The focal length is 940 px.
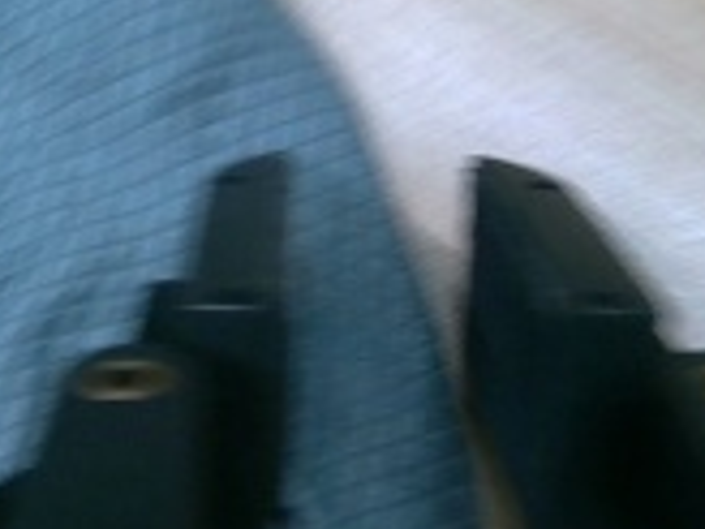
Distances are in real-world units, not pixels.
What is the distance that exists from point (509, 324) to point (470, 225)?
0.015 metres

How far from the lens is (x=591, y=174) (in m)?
0.120

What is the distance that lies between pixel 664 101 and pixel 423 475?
6.1 cm

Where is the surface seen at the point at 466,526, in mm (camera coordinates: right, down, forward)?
(11, 25, 91)

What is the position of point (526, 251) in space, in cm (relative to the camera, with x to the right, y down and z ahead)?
(1.5, -0.1, 8.1)

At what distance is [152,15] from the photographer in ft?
0.359

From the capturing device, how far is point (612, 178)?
0.392ft

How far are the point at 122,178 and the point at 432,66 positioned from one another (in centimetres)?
4.7

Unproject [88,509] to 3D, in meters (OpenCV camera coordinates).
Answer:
(-0.016, 0.015, 0.056)

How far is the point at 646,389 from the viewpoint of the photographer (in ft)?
0.242

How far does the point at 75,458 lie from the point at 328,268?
1.69 inches

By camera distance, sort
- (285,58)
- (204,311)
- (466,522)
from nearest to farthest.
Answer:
1. (204,311)
2. (466,522)
3. (285,58)

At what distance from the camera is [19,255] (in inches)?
4.01

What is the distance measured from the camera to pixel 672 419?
69mm

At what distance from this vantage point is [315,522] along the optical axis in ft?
0.300

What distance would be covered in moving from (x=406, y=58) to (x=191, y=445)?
7.8 cm

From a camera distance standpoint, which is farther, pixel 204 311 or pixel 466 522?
pixel 466 522

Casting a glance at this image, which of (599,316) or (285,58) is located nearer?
(599,316)

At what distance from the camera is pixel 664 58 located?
0.124 metres

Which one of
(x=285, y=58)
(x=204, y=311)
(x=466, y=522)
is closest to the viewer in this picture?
(x=204, y=311)

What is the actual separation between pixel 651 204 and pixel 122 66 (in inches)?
2.63

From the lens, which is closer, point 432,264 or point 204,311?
point 204,311

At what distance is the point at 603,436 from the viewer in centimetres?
7.5
